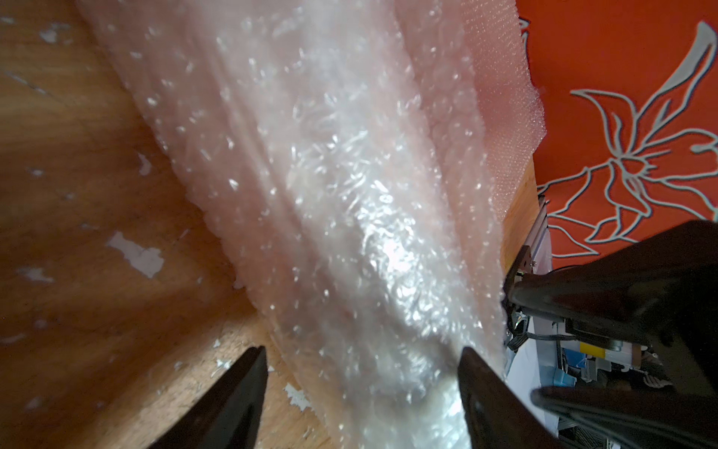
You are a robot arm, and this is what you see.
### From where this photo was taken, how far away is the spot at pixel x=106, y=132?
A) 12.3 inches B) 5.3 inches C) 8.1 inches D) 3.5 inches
D

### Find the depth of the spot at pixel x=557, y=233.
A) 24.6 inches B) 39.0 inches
A

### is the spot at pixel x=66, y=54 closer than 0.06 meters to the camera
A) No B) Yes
A

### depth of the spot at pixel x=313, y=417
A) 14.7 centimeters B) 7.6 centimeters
A

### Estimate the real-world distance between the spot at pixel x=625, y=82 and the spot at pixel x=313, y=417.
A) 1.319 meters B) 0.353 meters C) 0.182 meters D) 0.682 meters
D

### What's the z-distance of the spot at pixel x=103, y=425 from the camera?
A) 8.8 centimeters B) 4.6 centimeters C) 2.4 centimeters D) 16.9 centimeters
A

